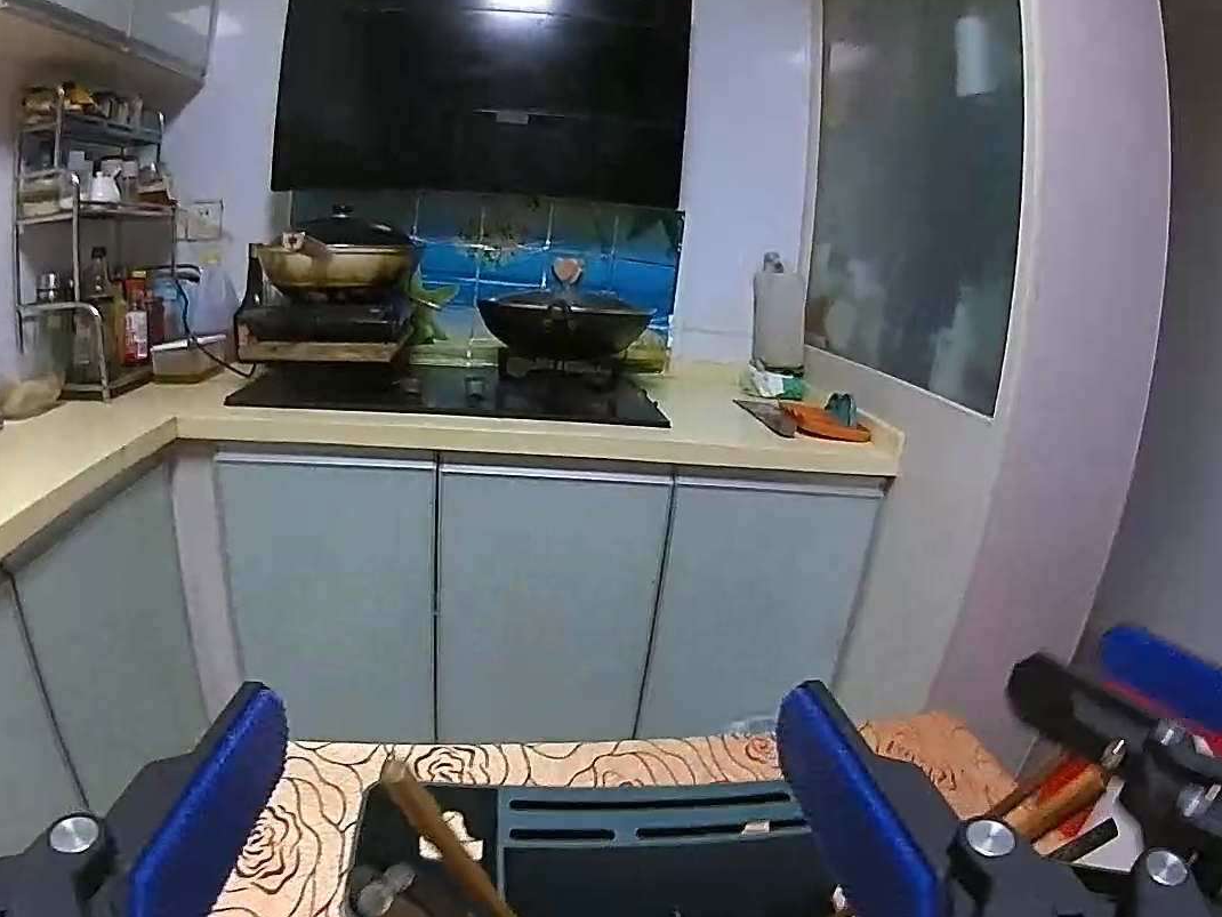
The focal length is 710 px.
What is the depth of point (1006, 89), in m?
0.69
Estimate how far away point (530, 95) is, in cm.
125.3
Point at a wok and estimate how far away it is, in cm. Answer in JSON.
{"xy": [543, 324], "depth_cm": 114.3}
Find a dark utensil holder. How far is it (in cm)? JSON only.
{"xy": [644, 891], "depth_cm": 25.9}
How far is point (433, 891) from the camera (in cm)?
15.3
